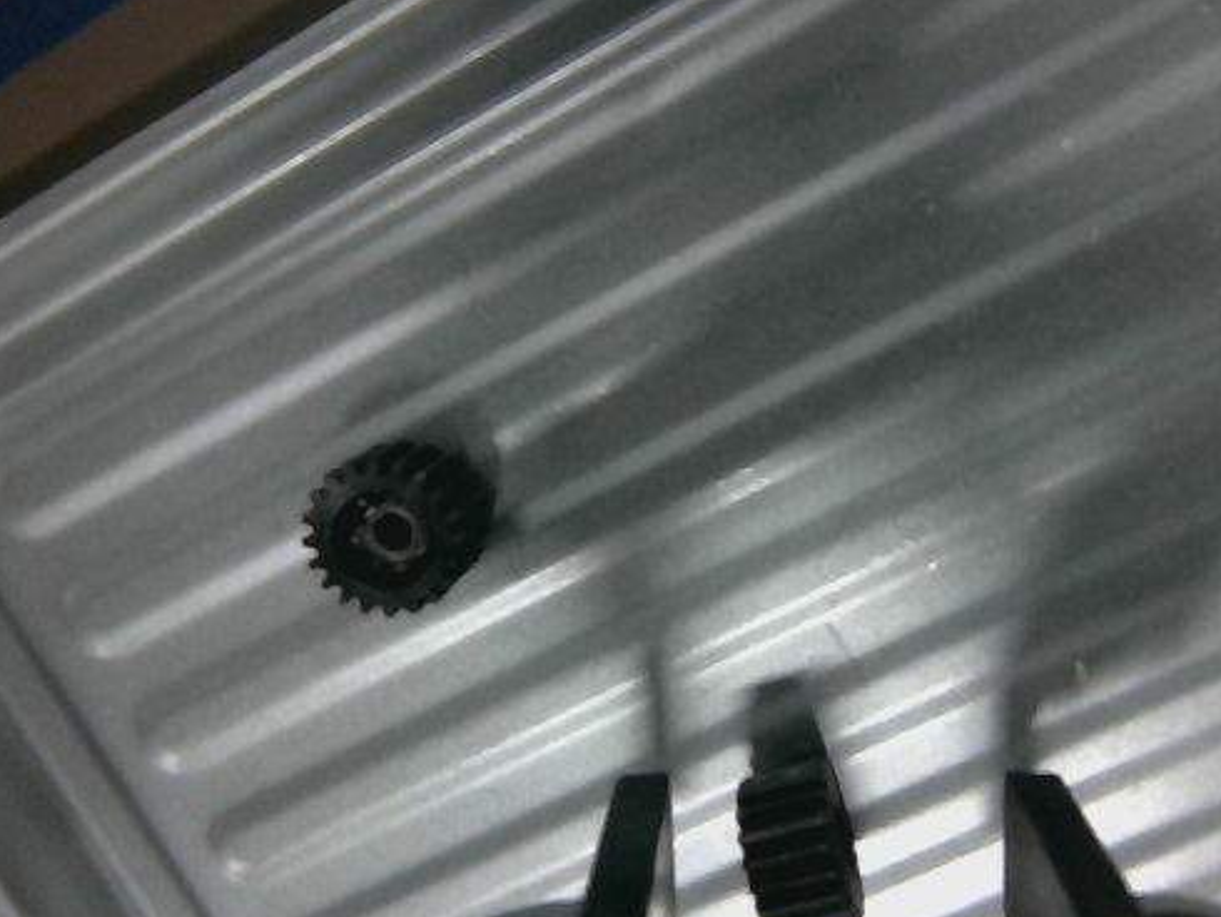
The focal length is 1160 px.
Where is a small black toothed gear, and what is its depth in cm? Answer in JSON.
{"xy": [399, 519], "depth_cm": 15.1}
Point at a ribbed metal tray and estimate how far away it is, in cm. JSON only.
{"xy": [970, 262], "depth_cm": 14.8}
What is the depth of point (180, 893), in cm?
17.3
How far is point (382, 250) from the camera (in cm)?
15.3
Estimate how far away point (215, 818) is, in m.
0.171
